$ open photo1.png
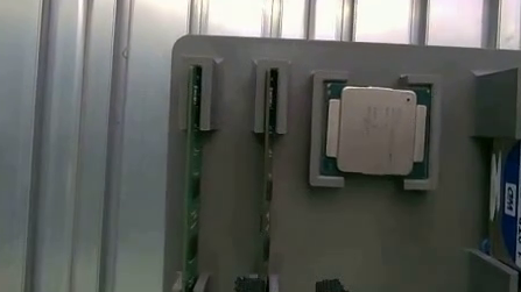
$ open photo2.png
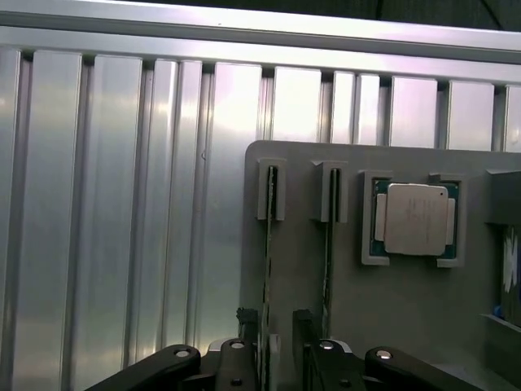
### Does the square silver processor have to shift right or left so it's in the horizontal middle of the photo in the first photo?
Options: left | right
left

